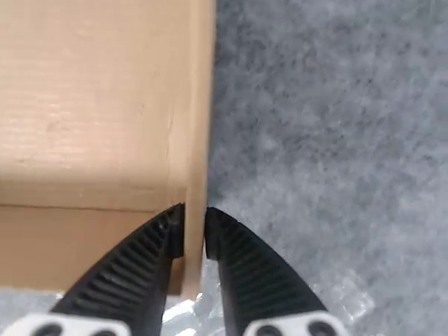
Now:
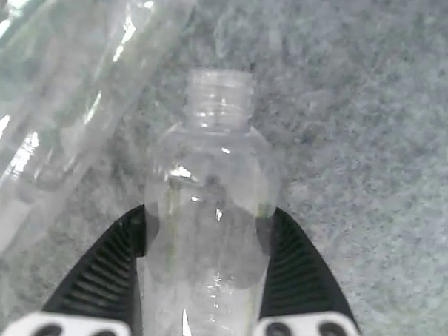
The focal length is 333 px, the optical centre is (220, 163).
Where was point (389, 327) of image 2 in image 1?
out of view
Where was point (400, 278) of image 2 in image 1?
out of view
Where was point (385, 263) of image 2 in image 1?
out of view
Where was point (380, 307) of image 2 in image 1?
out of view
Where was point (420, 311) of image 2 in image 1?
out of view
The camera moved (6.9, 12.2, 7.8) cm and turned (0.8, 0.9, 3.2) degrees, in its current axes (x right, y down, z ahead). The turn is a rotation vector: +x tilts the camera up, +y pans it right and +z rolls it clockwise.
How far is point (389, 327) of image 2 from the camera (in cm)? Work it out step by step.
Same point in image 1: out of view, so can't triangulate
Depth ≈ 15.0 cm
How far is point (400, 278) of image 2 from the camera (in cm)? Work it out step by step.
Same point in image 1: out of view, so can't triangulate
Depth ≈ 14.0 cm
